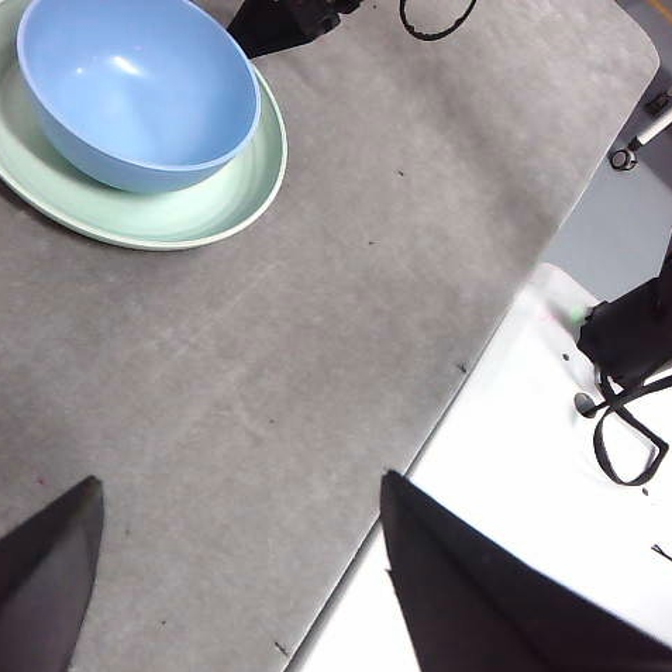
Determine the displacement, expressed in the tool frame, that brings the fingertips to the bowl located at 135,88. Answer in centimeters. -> 7.1 centimeters to the left, 7.8 centimeters up, 34.2 centimeters forward.
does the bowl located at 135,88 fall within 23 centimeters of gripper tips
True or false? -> False.
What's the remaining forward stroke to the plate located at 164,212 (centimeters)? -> Approx. 28.5 centimeters.
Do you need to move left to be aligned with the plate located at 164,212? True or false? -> True.
